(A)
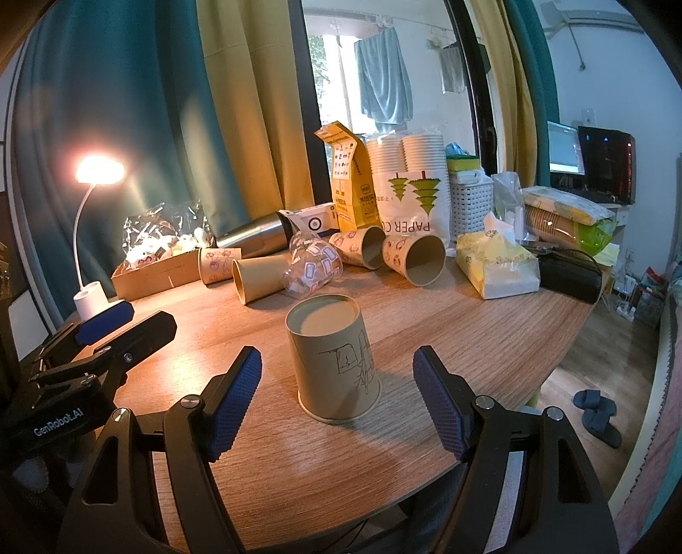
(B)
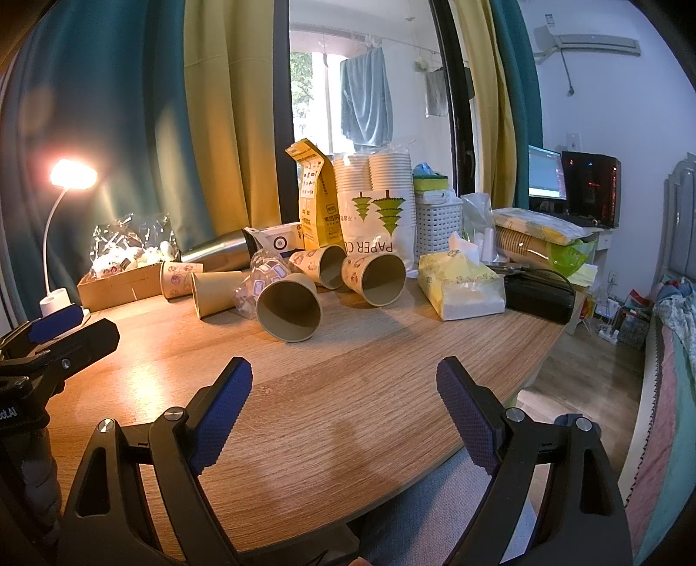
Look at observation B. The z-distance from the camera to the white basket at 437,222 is 448 mm.
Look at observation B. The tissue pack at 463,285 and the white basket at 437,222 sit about 190 mm from each other.
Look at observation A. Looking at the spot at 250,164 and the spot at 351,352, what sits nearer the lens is the spot at 351,352.
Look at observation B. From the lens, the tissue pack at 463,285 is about 297 mm away.
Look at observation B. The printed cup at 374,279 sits 382 mm from the camera.
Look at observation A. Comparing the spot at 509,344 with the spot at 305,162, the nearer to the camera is the spot at 509,344.
